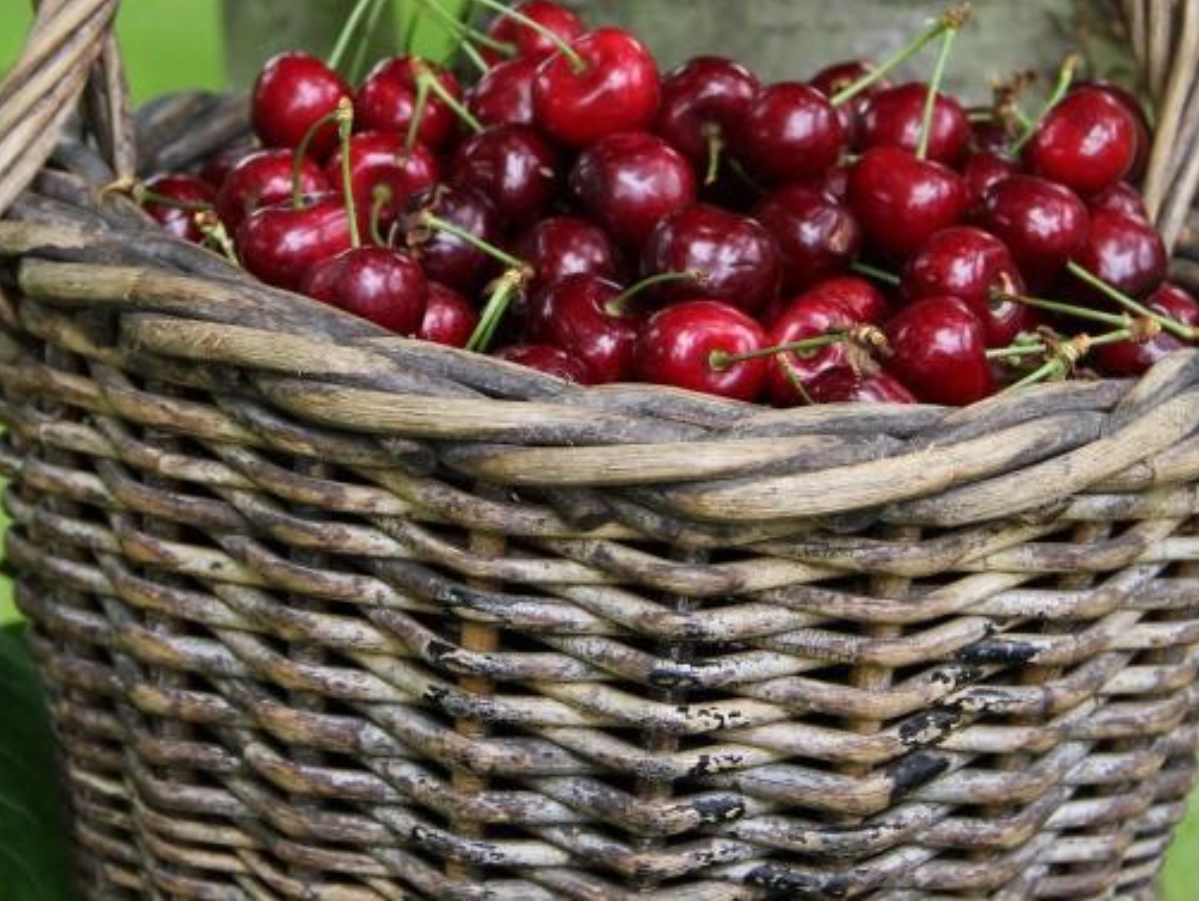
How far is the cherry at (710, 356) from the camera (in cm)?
128.2
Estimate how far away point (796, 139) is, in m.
1.354
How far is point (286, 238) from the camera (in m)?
1.315
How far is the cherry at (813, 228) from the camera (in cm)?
133.7
